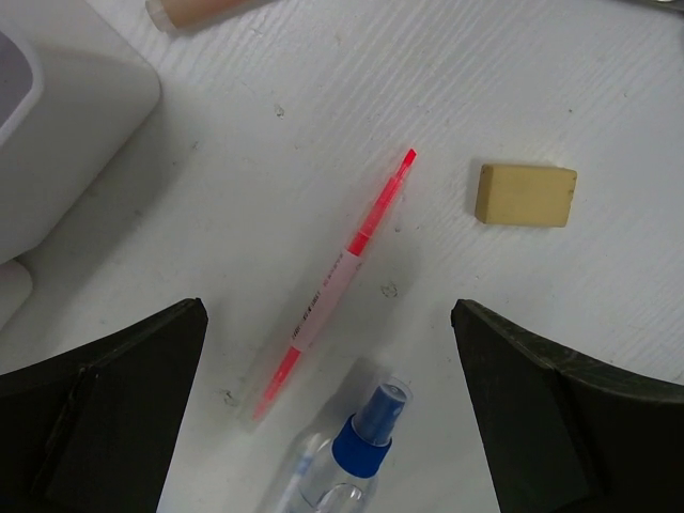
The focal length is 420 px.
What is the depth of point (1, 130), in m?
0.086
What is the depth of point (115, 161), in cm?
15.6
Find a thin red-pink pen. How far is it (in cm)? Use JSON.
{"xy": [322, 307], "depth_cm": 17.5}
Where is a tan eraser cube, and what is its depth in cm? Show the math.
Pixel: (516, 195)
Opposite edges: (477, 193), (571, 198)
Size in the image = sqrt((571 - 477)**2 + (198 - 193)**2) = 94 px
True size ~ 3.4 cm
Depth = focal length * true size / size in the image = 420 * 3.4 / 94 = 15.2 cm
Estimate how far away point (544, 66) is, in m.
0.150
